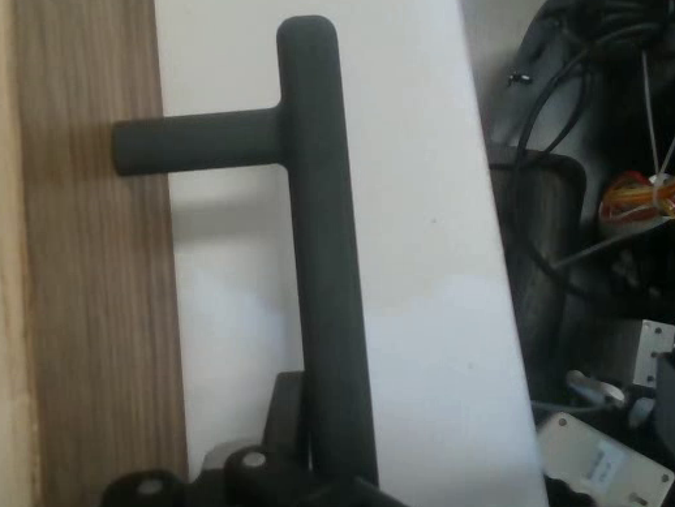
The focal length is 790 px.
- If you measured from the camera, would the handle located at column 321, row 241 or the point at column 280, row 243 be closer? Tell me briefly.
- Going with the handle located at column 321, row 241.
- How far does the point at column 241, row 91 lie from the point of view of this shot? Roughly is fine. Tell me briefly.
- 26 cm.
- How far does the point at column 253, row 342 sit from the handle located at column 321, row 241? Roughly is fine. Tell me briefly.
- About 10 cm apart.
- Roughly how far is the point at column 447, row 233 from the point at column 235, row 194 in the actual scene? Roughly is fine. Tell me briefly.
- Estimated: 7 cm.
